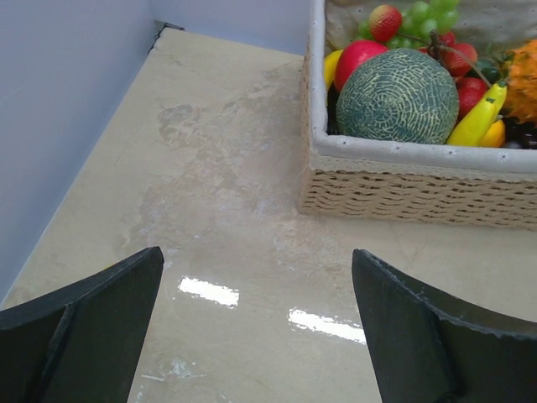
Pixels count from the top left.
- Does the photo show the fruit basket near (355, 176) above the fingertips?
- Yes.
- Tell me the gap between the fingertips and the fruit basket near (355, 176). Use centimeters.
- 23.1 cm.
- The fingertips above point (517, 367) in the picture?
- Yes.
